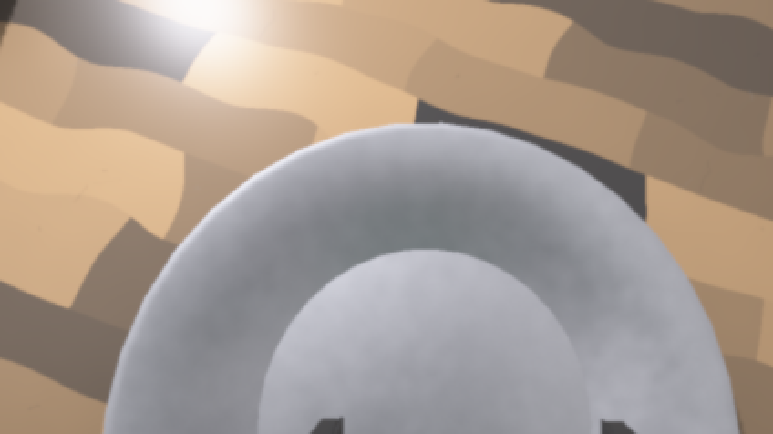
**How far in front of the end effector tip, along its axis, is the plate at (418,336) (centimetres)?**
4.9

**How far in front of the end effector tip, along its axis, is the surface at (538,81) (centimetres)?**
8.2

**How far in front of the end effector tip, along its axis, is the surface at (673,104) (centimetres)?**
8.5

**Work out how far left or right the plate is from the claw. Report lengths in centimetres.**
1.5 to the left

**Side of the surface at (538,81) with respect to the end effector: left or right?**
right

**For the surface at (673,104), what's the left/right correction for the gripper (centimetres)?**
8.6 to the right

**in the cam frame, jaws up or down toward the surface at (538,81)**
up

